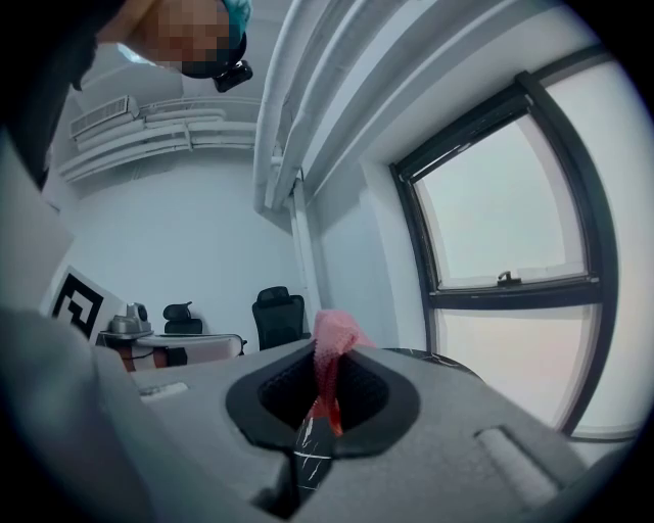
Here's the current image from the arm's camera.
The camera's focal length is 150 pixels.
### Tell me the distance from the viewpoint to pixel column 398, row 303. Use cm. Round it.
Approx. 72 centimeters.

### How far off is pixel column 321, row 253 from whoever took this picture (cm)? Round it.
Approx. 144 centimeters.

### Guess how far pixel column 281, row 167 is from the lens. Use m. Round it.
Approx. 1.01 meters.

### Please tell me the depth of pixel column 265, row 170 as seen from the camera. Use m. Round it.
Approx. 0.97 meters.

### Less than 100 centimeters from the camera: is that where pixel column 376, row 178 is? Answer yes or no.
Yes.

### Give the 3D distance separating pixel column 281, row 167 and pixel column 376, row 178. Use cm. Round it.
Approx. 70 centimeters.

